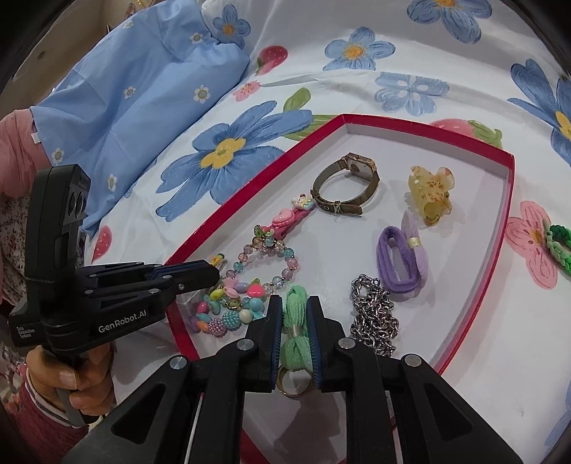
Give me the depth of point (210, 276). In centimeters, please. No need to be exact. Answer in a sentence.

Point (210, 276) is at a depth of 17 centimeters.

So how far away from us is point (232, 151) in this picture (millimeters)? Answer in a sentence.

In this image, the depth of point (232, 151) is roughly 307 millimeters.

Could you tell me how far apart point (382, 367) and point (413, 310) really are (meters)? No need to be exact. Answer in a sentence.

Taking depth into account, point (382, 367) and point (413, 310) are 0.06 meters apart.

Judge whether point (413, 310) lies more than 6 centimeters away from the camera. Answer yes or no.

Yes.

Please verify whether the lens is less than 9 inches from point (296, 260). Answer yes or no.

Yes.

